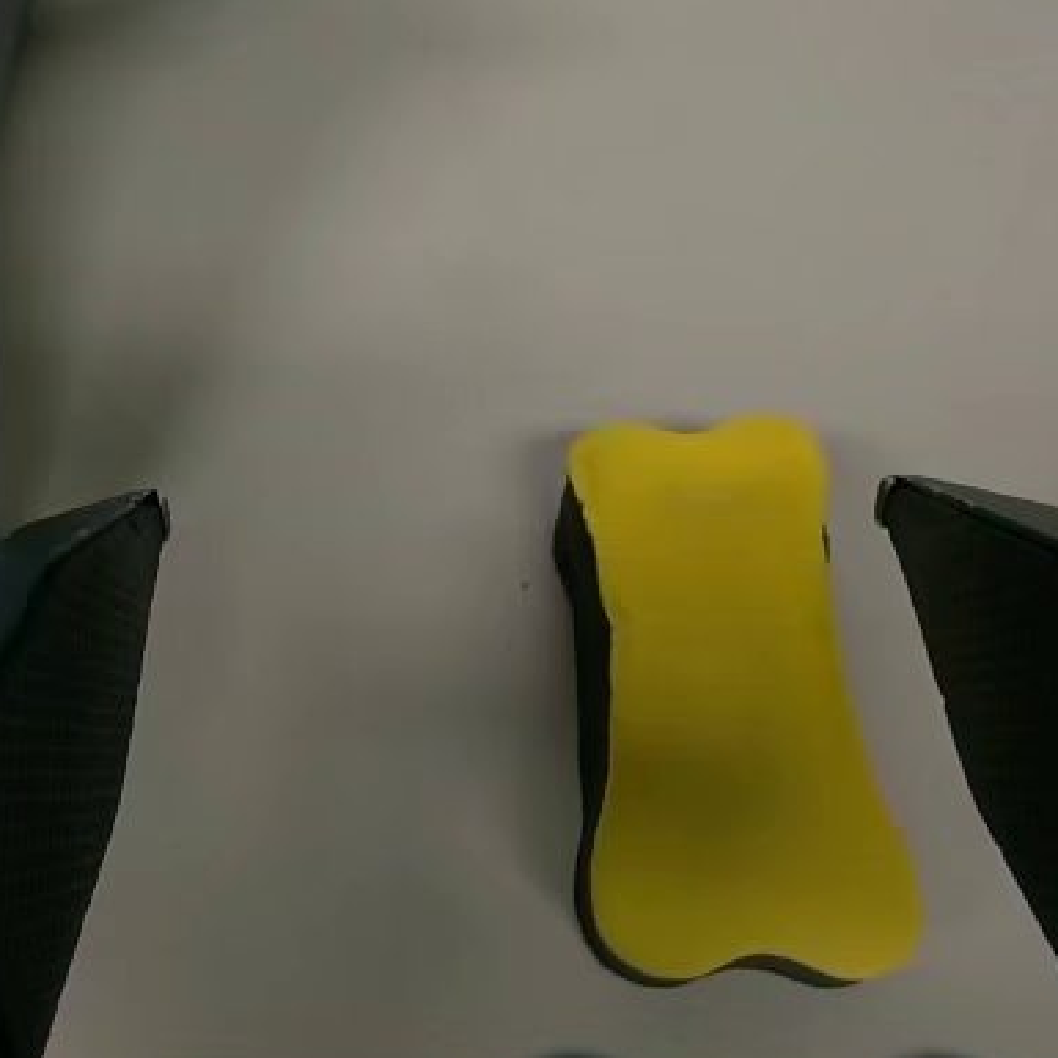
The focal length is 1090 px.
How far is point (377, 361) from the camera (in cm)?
17.5
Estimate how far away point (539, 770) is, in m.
0.163
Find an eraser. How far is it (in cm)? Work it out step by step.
Pixel: (726, 693)
Edge pixels: (719, 426), (752, 969)
Apparent span = sqrt((752 - 719)^2 + (969 - 426)^2) = 544 px
True span ≈ 7.1 cm
Depth = focal length * true span / apparent span = 1090 * 7.1 / 544 = 14.2 cm
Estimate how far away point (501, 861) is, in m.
0.159
